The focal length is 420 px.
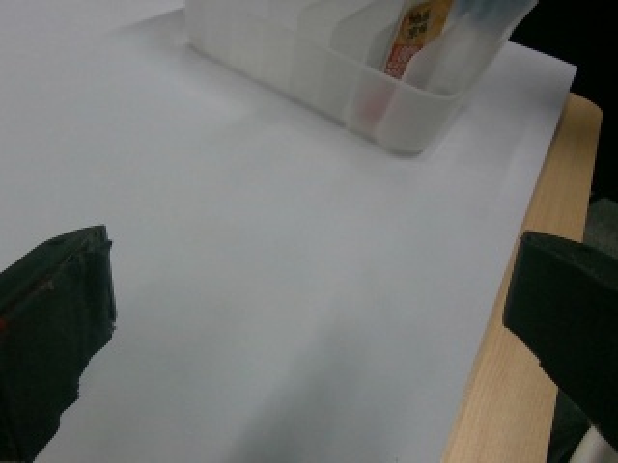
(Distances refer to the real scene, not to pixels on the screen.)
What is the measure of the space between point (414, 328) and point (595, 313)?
138mm

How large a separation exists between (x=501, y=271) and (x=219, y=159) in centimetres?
17.6

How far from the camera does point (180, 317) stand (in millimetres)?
179

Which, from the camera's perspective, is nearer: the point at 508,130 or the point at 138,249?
the point at 138,249

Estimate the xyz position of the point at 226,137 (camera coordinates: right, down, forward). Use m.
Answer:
(-0.054, -0.061, 0.269)

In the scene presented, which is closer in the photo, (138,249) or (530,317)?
(530,317)

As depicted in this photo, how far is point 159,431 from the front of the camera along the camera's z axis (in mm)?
147

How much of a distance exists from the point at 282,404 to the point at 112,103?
22.1 centimetres

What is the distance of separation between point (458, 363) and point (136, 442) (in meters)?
0.141

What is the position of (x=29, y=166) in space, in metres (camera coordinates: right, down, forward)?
(-0.152, -0.035, 0.215)

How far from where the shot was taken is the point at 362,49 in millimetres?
266

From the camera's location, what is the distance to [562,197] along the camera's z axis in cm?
34.2

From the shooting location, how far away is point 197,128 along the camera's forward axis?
0.269 metres

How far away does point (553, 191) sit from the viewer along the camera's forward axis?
0.344 meters

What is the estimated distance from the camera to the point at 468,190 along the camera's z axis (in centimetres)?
28.9

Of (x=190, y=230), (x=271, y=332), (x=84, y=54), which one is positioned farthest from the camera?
(x=84, y=54)

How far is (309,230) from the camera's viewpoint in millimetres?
231

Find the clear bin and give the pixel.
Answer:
(364,87)
